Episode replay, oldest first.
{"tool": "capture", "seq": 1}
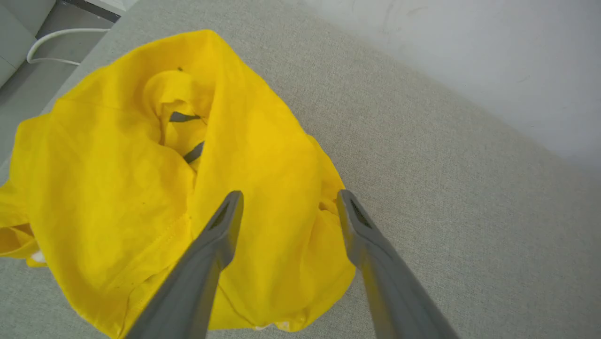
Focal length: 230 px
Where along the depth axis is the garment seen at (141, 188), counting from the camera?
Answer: Somewhere near 145 millimetres.
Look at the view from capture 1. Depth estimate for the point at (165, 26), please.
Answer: Estimated at 260 millimetres.
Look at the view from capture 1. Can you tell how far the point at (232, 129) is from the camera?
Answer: Close to 149 millimetres.
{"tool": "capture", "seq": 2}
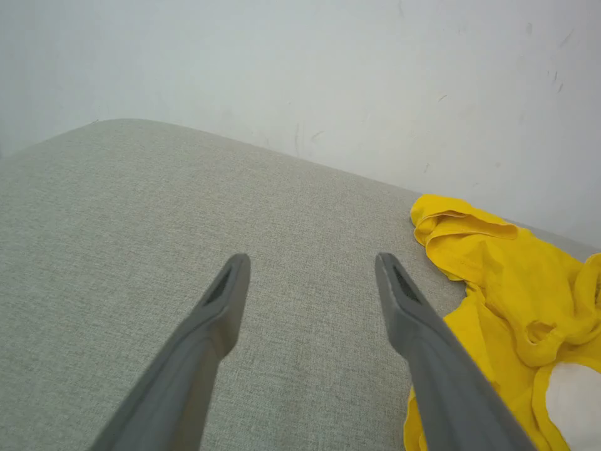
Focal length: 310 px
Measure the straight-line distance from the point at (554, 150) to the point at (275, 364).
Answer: ~615 millimetres
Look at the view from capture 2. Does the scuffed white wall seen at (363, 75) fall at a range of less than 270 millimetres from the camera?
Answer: No
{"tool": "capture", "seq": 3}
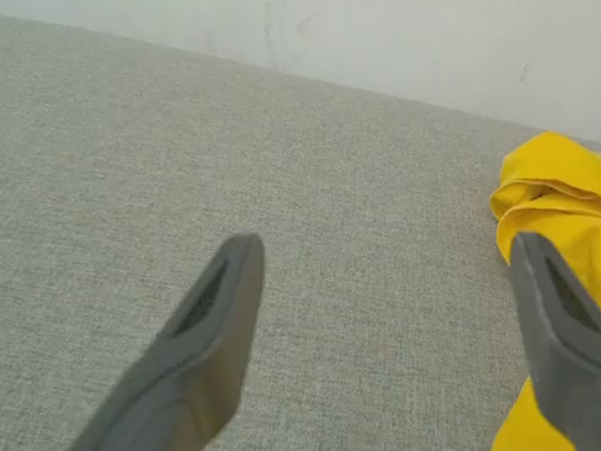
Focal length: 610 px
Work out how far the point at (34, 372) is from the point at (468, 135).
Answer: Around 292 millimetres.
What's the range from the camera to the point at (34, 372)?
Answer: It's 227 millimetres away.
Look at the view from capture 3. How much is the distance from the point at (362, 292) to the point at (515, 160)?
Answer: Around 115 millimetres, point to point.
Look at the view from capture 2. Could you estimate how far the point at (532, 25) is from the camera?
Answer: It's 426 millimetres away.
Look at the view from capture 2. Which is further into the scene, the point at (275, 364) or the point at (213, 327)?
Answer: I'd go with the point at (275, 364).
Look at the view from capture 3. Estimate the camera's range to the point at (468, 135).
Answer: It's roughly 407 millimetres from the lens.
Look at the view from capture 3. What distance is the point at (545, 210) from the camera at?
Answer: About 266 millimetres from the camera.
